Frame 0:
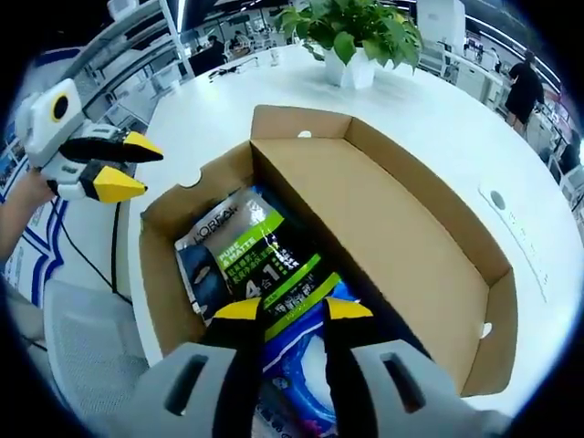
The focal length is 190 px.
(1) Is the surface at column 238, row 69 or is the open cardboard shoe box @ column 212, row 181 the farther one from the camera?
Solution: The farther one is the surface at column 238, row 69.
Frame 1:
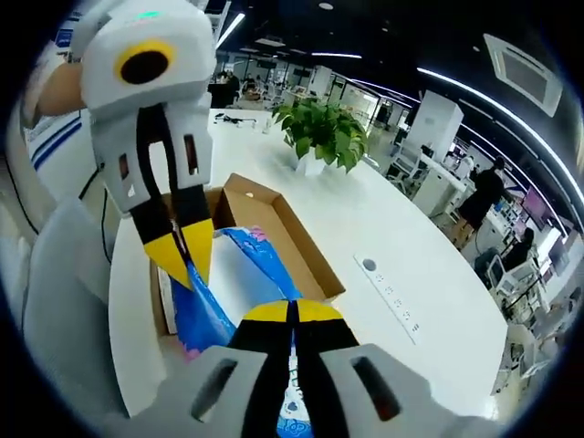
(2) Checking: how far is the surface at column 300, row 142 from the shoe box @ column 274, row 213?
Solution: It comes to 25.8 cm.
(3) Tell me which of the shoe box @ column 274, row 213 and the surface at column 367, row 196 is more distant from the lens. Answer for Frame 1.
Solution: Looks like the surface at column 367, row 196.
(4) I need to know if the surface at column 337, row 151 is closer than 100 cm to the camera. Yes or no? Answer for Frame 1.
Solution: Yes.
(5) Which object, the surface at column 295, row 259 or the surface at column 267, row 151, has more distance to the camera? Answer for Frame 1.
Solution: The surface at column 267, row 151 is farther.
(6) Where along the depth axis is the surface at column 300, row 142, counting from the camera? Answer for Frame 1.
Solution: That's 57.9 cm.
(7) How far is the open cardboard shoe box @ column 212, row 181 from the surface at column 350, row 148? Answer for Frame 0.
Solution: Close to 18.3 cm.
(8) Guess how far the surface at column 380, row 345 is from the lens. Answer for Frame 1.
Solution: Its depth is about 29.0 cm.
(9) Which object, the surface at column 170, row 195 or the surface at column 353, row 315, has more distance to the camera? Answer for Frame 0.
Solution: That's the surface at column 170, row 195.
